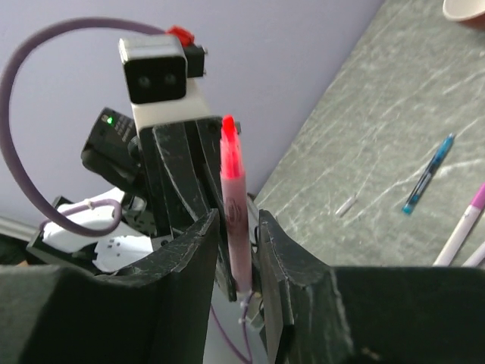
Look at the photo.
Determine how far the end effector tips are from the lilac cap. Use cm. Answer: 31.2 centimeters
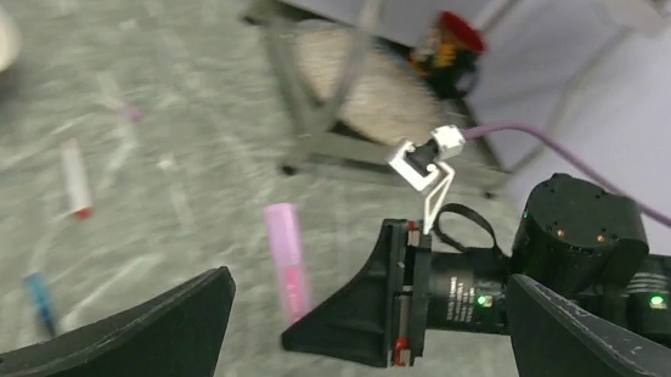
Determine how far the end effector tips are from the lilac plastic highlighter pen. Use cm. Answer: 21.3 centimeters
